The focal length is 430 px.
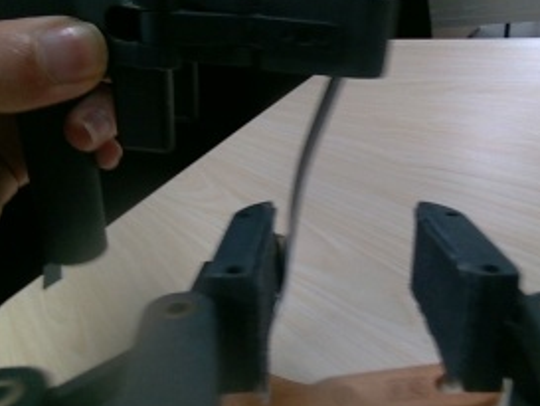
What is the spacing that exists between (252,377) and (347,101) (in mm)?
459

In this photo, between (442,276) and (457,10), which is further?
(457,10)

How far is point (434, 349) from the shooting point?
8.93 inches

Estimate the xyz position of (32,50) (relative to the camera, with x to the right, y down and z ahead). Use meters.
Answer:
(-0.061, -0.040, 0.117)

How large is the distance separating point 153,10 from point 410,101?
0.38m

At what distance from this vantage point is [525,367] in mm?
64

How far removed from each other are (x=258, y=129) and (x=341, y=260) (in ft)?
0.92

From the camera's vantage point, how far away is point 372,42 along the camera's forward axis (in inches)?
4.89

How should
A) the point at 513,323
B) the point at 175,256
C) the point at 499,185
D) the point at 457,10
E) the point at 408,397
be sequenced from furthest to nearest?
the point at 457,10 → the point at 175,256 → the point at 499,185 → the point at 408,397 → the point at 513,323

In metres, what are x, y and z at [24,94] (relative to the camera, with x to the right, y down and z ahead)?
(-0.068, -0.030, 0.126)

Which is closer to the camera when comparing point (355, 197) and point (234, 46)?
point (234, 46)

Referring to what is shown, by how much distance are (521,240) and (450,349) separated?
8.39 inches

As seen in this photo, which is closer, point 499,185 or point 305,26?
point 305,26

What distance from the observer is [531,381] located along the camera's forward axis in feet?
0.20

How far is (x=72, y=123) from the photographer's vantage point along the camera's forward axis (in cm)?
16.5

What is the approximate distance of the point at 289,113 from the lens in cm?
54.2

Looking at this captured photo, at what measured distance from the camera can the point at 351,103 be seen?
19.48 inches

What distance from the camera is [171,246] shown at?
1.377 ft

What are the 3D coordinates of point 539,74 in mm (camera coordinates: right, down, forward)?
(255, -122, 385)

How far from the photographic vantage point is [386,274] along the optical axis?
0.28m

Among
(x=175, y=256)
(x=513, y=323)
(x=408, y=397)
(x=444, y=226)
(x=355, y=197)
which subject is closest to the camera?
(x=513, y=323)

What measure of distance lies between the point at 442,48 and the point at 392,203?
284 mm

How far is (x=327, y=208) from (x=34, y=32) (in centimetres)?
27.4
